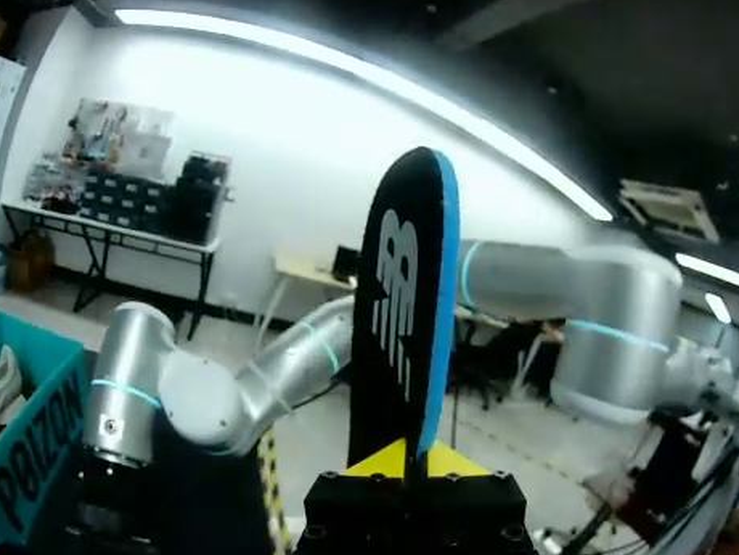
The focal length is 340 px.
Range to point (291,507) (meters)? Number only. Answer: 1.256
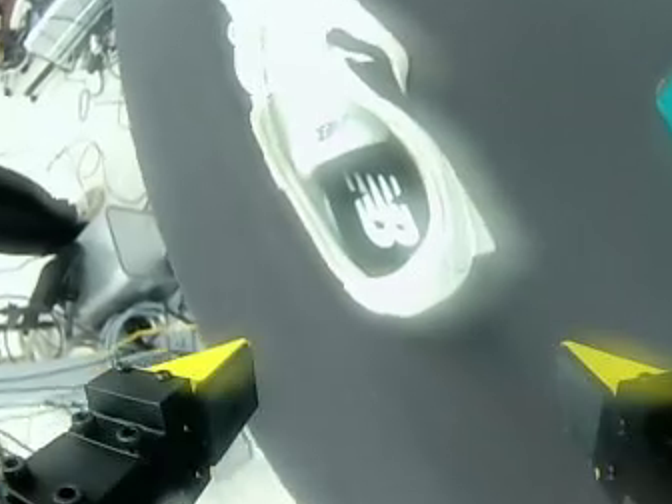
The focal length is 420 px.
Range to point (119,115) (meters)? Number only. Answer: 1.492
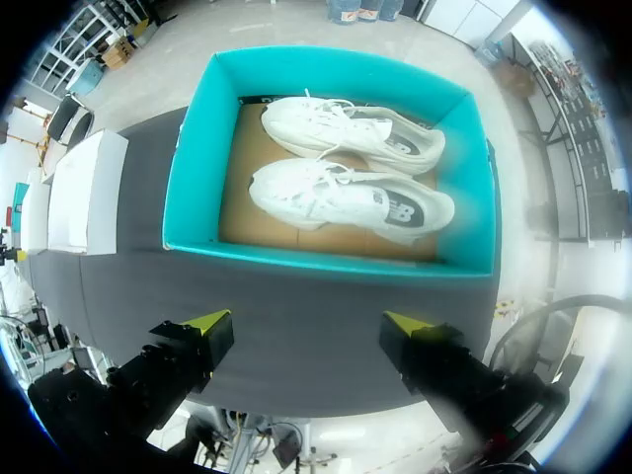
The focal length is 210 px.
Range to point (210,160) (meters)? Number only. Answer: 0.276
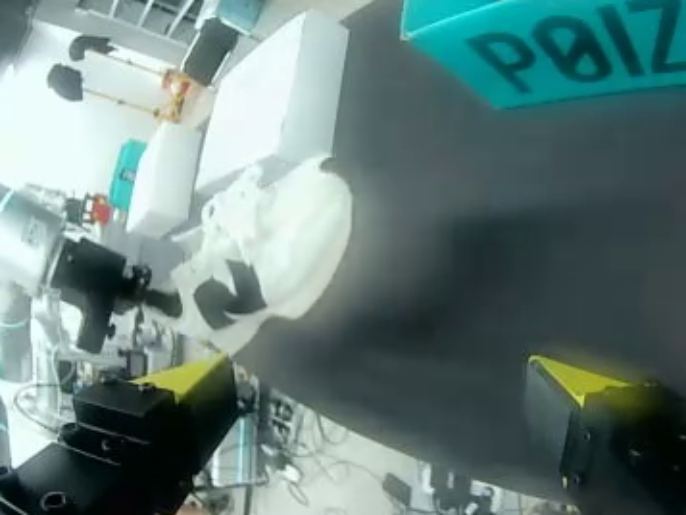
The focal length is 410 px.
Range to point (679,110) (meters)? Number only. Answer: 0.249
